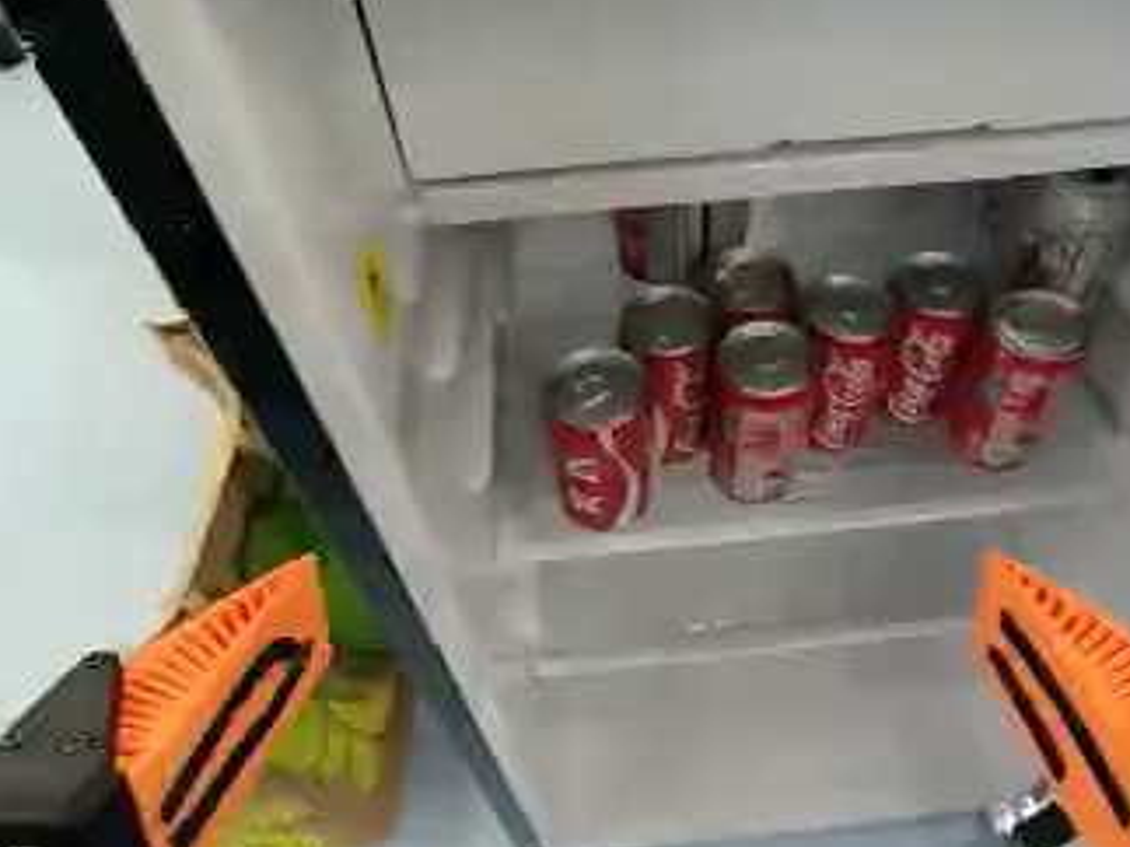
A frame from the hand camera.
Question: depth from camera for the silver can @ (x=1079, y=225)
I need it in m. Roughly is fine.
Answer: about 0.46 m

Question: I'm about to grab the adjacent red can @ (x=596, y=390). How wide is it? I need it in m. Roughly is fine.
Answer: about 0.05 m

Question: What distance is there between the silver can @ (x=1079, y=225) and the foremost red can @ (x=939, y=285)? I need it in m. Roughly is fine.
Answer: about 0.08 m

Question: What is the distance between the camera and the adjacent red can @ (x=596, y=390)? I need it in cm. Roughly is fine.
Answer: about 43 cm

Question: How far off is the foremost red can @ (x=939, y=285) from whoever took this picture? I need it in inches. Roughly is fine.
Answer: about 19 in

